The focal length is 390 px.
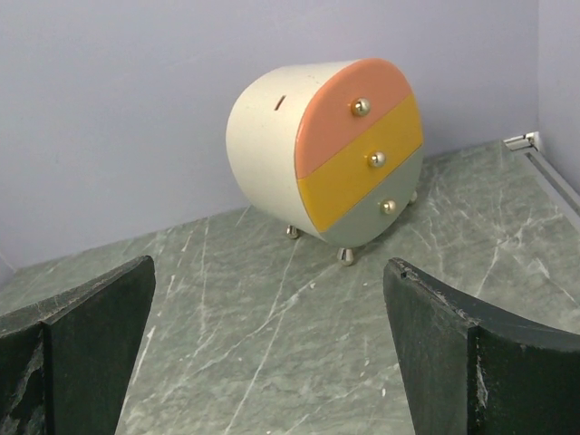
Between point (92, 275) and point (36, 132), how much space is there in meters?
0.300

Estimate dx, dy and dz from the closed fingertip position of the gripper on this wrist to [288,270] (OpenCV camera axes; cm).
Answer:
(0.6, 6.4, 45.8)

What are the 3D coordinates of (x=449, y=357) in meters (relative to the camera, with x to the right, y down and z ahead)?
(0.036, 0.032, 0.089)

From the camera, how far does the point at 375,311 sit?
1.617 feet

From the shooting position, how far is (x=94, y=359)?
10.2cm

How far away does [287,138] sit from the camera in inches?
17.80

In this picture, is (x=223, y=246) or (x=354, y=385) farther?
(x=223, y=246)

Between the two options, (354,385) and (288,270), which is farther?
(288,270)

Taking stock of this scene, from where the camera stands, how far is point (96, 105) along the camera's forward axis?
2.282ft

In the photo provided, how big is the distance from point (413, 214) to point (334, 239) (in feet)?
0.546

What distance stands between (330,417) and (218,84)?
1.720ft

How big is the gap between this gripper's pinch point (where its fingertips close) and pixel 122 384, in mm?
62

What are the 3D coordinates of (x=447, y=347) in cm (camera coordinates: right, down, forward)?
(3.6, 3.0, 9.1)

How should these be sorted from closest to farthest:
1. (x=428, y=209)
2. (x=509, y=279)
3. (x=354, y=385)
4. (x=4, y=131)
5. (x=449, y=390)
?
(x=449, y=390)
(x=354, y=385)
(x=509, y=279)
(x=428, y=209)
(x=4, y=131)

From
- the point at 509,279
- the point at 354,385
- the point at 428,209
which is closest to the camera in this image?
the point at 354,385

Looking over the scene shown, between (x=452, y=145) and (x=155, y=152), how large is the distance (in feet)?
1.796

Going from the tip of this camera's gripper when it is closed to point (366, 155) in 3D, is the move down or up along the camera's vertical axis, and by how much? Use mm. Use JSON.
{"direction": "up", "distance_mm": 97}

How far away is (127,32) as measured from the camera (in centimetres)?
61.4

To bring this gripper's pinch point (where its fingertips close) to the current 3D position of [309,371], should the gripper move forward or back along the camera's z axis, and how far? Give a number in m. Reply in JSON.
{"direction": "forward", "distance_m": 0.309}

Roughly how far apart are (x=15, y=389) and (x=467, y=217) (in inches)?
22.84

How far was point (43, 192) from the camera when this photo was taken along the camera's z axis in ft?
2.704

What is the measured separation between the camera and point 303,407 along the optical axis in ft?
1.401

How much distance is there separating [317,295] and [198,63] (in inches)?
16.41

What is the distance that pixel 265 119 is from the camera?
49.3cm

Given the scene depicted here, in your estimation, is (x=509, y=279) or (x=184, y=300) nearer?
(x=509, y=279)

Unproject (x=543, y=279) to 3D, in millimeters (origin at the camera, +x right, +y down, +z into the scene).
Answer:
(287, 70, 447)

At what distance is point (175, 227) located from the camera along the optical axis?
840 mm
